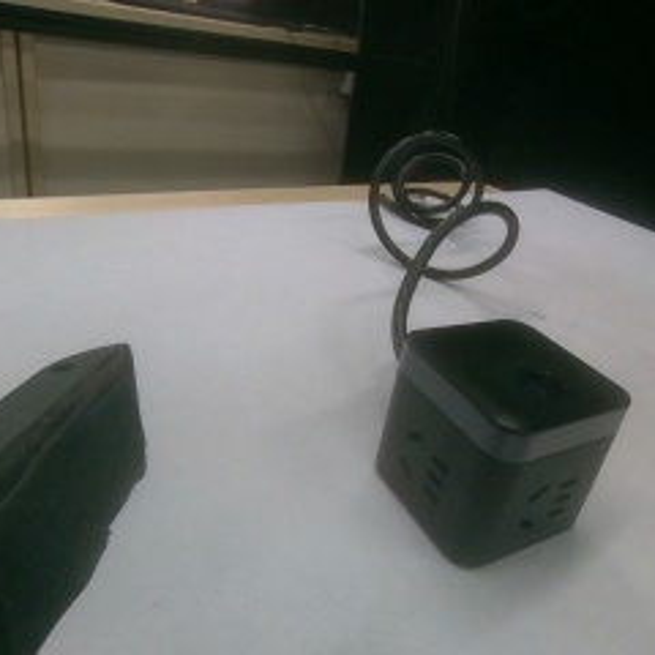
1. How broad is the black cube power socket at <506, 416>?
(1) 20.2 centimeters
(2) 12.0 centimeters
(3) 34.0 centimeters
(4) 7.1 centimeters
4
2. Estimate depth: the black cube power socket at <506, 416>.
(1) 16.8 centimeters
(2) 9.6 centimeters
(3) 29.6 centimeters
1
